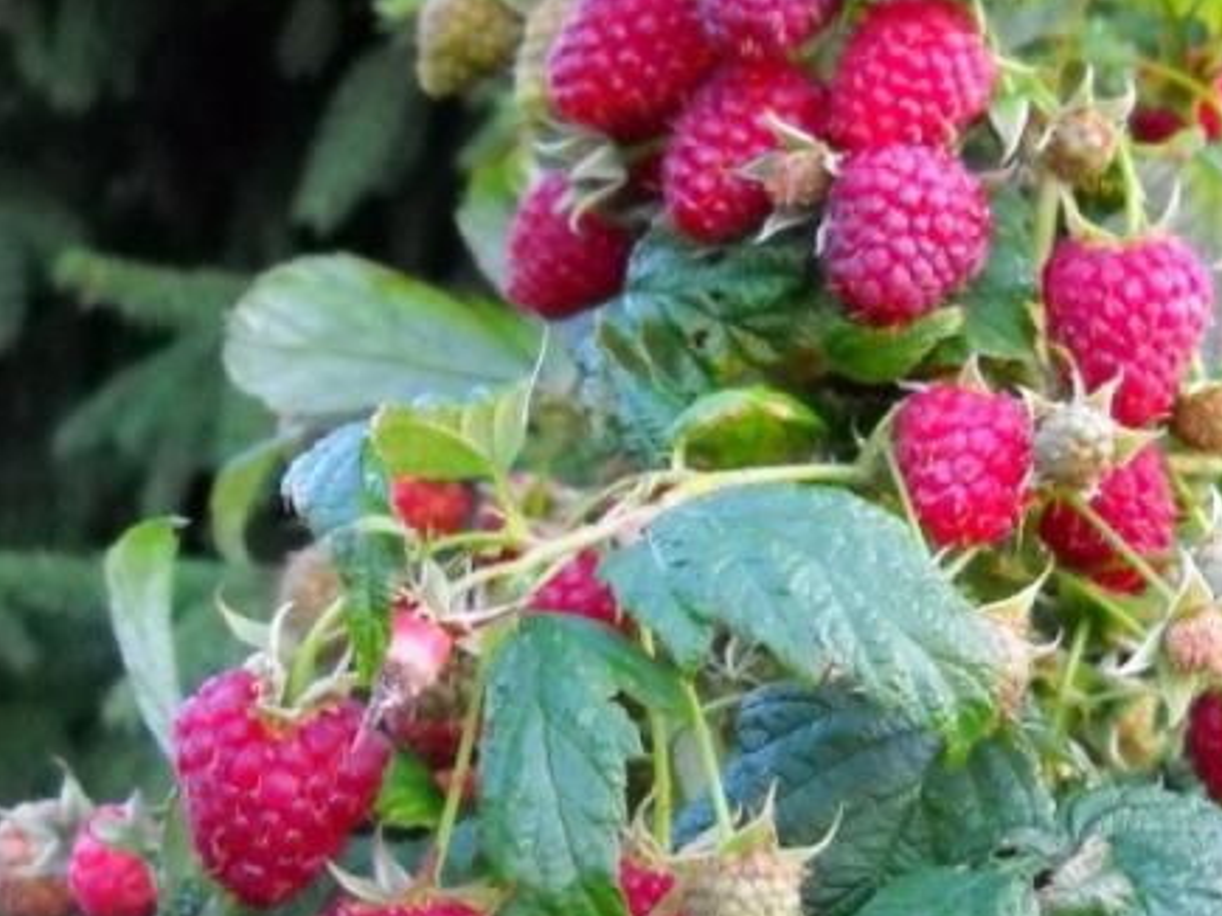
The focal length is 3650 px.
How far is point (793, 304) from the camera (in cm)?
44.7
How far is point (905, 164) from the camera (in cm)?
42.5
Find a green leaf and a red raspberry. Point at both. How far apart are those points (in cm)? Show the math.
Green leaf: pixel (816, 599), depth ≈ 38.9 cm
Red raspberry: pixel (271, 785), depth ≈ 39.6 cm
Offset in the image plane ≈ 6.3 cm
Depth offset = 39.6 − 38.9 = 0.7 cm
Straight-line distance = √(offset in the image plane² + depth offset²) = √(6.3² + 0.7²) = 6.3 cm
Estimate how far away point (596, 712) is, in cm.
38.7
